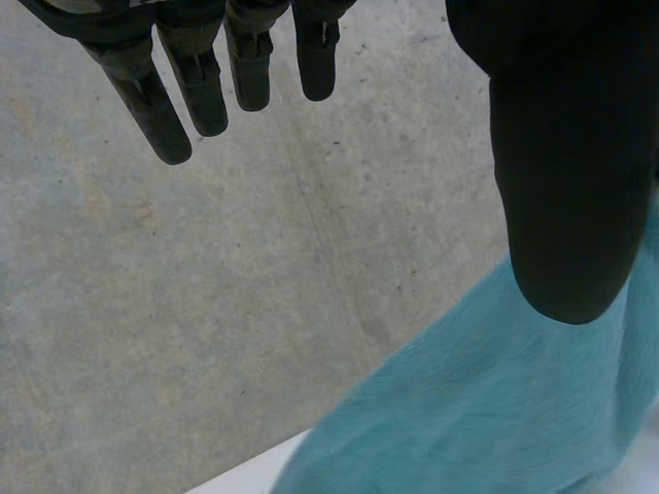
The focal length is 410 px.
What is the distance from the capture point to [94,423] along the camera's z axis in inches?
22.08

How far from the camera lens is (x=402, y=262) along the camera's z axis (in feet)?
2.345

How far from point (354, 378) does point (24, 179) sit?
1.869ft

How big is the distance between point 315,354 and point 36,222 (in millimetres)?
445

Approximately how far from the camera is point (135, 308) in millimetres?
581

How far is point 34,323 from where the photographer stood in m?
0.542

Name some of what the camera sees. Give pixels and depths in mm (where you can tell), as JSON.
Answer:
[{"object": "grey wall", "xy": [206, 287], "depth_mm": 611}, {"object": "towel", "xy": [462, 411]}]

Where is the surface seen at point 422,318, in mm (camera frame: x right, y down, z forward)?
(165, 122, 723)

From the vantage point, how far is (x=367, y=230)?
0.696 m

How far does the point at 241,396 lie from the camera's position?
622mm

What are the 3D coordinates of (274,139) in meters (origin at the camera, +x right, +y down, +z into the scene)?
(-0.090, -0.179, 0.651)

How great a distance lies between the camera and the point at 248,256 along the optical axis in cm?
63.3

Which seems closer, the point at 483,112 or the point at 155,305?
the point at 155,305

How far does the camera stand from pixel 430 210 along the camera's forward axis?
0.736 metres

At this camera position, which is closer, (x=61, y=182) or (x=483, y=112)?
(x=61, y=182)

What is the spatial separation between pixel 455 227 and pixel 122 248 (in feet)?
1.840

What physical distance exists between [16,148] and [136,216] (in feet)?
0.567
